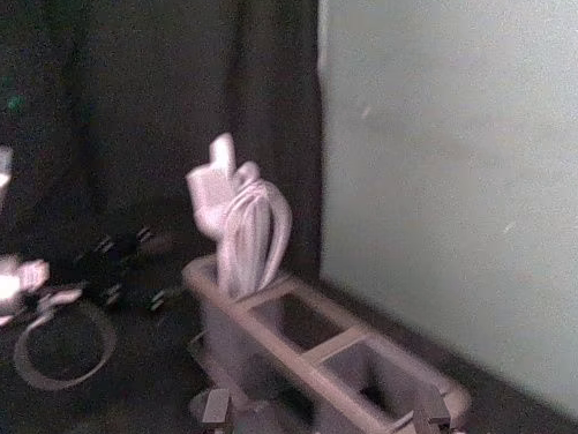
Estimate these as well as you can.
Give me the depth of the spot at pixel (509, 286). Use centimeters. A rough figure will do. 78 centimeters
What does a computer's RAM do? RAM temporarily holds the data and programs a computer is using so the processor can reach them quickly.
Estimate how far from the lens the dark curtain located at (269, 107) is. Use centimeters. A rough figure will do. 96 centimeters
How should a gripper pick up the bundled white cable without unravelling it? Grip the coiled loops together gently and lift straight up so the bundle clears its compartment.
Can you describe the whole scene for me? A bundled white cable with a plug stands in one end of an open, divided holder on a dark surface. Behind it hangs dark fabric, with a pale wall or panel to the right. More cables and small items lie in the dim area on the left, and the tips of a gripper show at the bottom edge.
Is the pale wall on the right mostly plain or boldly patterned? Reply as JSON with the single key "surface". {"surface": "mostly plain"}
